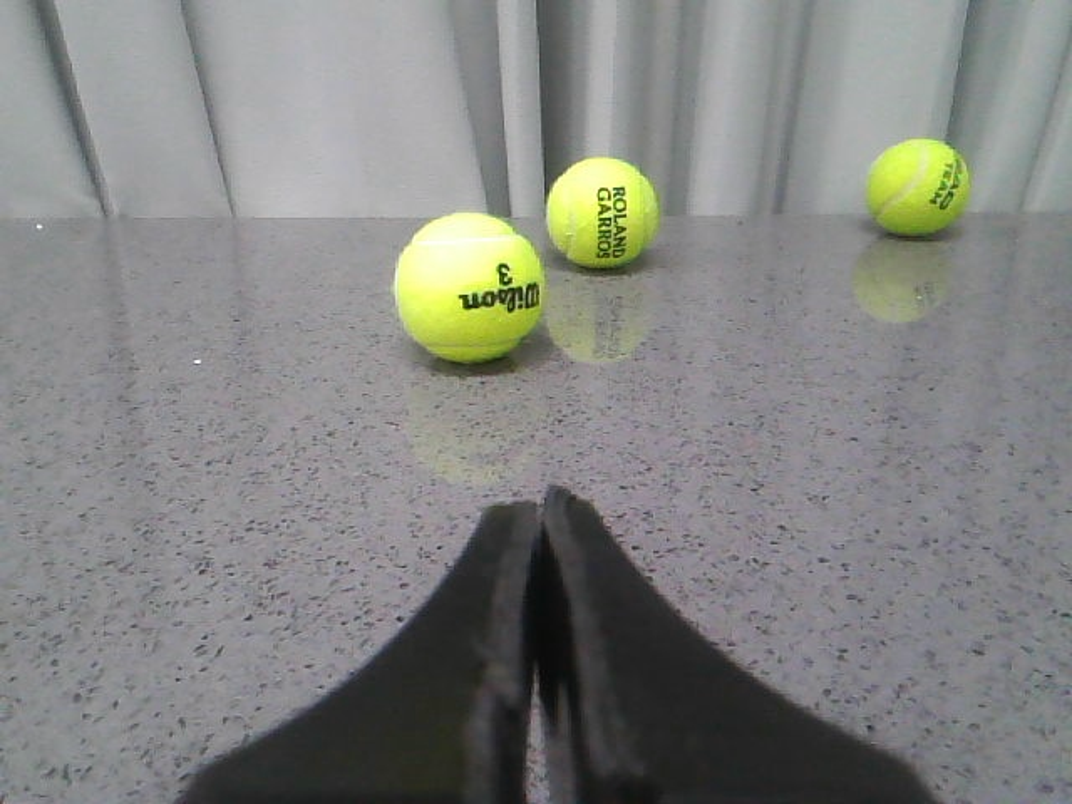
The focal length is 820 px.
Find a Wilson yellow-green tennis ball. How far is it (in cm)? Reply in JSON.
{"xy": [466, 272], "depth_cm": 34.6}
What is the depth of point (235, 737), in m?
0.191
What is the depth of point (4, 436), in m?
0.325
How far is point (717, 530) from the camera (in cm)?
26.2
